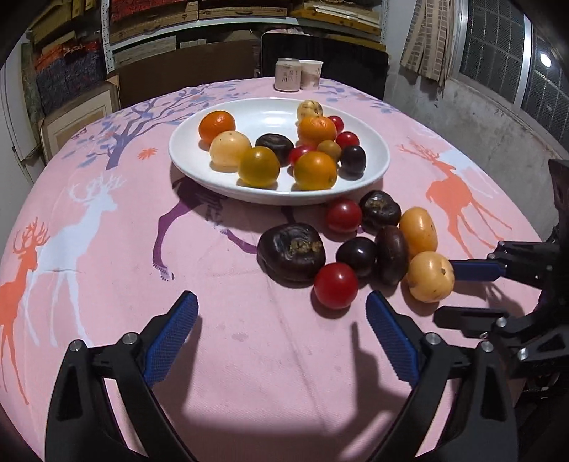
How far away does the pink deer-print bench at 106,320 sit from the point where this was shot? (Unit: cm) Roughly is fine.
11 cm or so.
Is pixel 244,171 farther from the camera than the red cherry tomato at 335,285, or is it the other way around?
Pixel 244,171 is further away.
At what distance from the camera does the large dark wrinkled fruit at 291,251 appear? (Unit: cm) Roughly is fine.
It's about 14 cm away.
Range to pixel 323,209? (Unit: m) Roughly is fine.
It's about 0.20 m away.
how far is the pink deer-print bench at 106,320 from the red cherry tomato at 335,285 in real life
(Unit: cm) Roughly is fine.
Just about 16 cm.
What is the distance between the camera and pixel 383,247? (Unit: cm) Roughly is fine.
Estimated at 13 cm.
